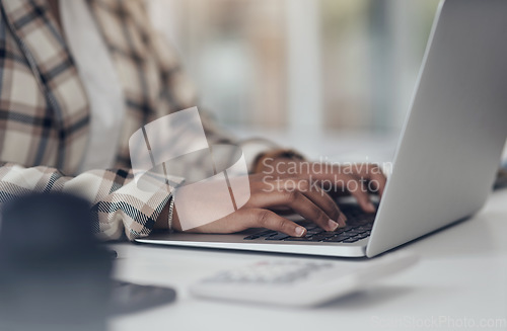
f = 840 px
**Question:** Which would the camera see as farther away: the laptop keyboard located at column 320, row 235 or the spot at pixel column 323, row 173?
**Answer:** spot at pixel column 323, row 173

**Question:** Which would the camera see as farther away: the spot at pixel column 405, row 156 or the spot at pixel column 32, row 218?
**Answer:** spot at pixel column 405, row 156

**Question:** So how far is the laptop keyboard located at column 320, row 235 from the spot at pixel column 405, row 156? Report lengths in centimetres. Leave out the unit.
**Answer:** 13.3

